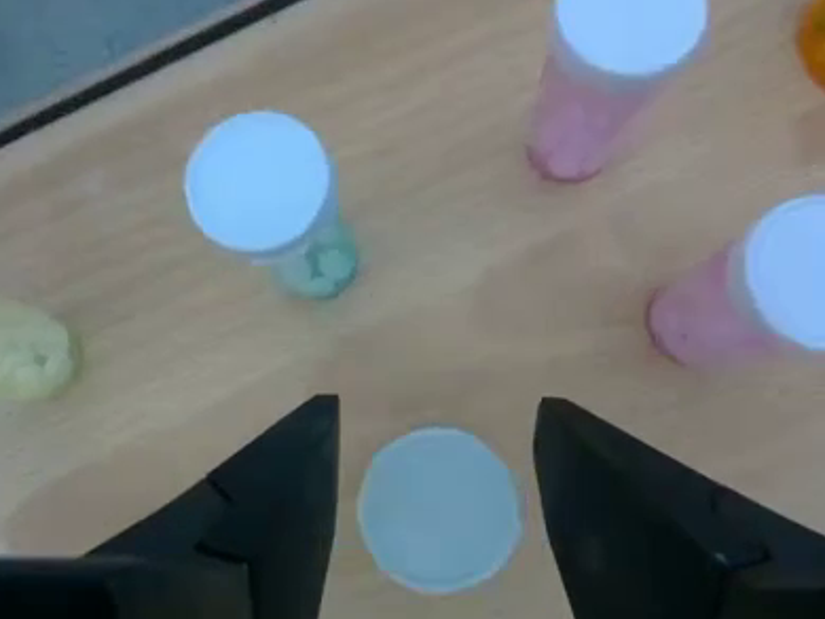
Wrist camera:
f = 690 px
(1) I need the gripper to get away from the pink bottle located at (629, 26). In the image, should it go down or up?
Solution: Down.
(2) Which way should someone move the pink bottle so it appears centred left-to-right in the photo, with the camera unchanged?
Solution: Left.
